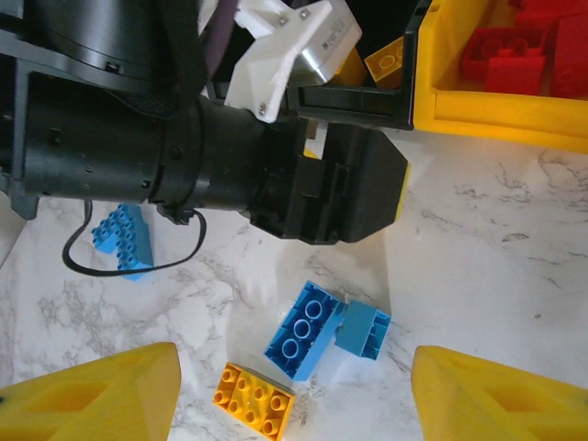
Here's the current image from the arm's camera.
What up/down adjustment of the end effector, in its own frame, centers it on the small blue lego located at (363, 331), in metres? down: 0.083
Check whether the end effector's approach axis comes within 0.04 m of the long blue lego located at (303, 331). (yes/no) No
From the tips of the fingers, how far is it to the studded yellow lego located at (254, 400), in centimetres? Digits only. 18.8
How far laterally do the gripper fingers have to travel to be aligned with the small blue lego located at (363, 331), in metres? right: 0.041
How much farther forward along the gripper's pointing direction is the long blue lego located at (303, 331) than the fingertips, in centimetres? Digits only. 13.7
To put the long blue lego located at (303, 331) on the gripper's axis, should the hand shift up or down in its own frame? down
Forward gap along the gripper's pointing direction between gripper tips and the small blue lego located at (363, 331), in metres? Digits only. 0.107
